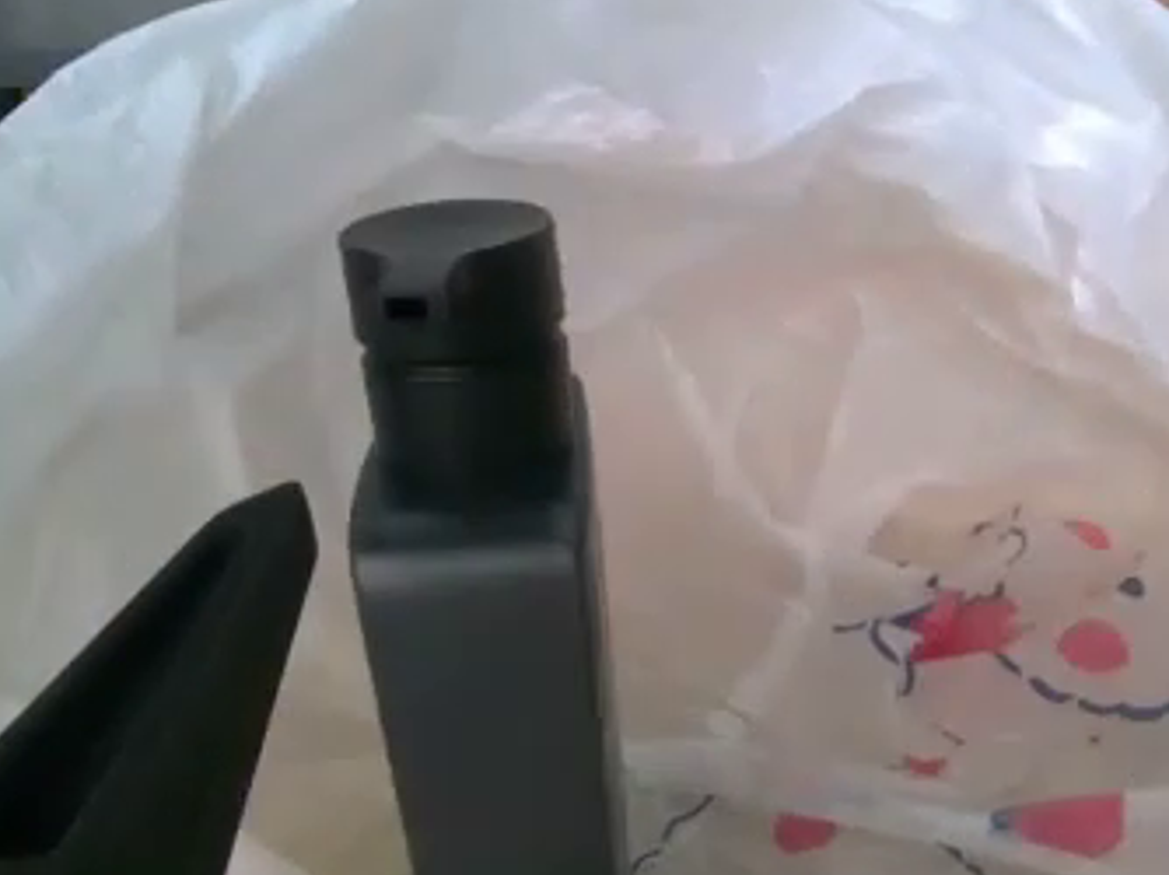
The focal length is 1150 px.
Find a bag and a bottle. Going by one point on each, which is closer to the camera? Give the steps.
Bag: at (1037, 355), depth: about 28.3 cm
Bottle: at (484, 652), depth: about 16.1 cm
Depths: 16.1 < 28.3
Closer to the camera: bottle
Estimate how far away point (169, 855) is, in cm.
8.3
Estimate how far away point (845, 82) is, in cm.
23.3
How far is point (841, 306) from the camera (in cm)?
30.0
